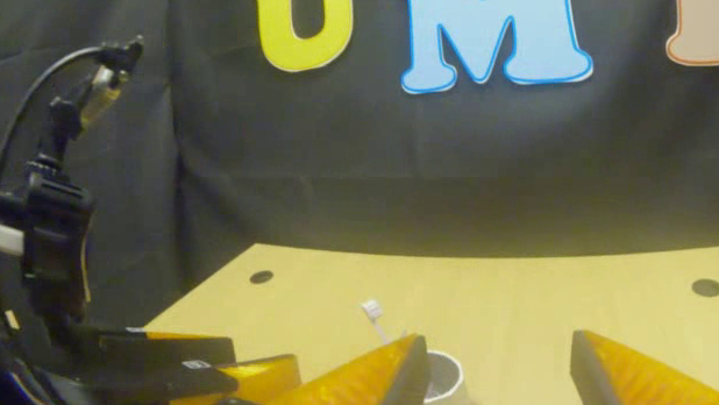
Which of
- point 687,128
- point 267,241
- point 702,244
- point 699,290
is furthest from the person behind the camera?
point 267,241

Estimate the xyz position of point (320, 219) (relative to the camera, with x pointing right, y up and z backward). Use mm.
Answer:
(-98, -47, -923)

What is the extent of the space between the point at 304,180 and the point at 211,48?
0.520m

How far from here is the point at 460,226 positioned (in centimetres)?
74.7

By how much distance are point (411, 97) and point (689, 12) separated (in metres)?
0.556

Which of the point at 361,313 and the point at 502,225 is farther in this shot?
the point at 502,225

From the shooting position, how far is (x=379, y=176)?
0.804 meters

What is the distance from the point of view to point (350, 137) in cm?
81.0

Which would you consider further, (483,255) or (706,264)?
(483,255)

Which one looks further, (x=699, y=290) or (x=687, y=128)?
(x=687, y=128)

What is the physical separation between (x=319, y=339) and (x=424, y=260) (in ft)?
0.996

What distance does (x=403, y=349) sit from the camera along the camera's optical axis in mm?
140

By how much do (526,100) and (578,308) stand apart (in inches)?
16.24

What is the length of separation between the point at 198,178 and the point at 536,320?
102.0cm

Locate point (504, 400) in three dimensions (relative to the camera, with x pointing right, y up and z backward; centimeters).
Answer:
(14.8, -27.7, -37.0)

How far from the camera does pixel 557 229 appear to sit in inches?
25.12

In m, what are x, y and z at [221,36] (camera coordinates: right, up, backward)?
(-0.426, 0.483, -0.897)

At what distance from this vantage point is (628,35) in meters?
0.426

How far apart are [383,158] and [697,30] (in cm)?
67.3

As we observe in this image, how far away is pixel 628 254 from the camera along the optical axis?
1.891ft

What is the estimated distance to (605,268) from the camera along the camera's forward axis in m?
0.556

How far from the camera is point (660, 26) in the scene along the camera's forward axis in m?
0.389

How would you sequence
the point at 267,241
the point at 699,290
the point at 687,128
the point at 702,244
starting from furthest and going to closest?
the point at 267,241 > the point at 702,244 > the point at 687,128 > the point at 699,290
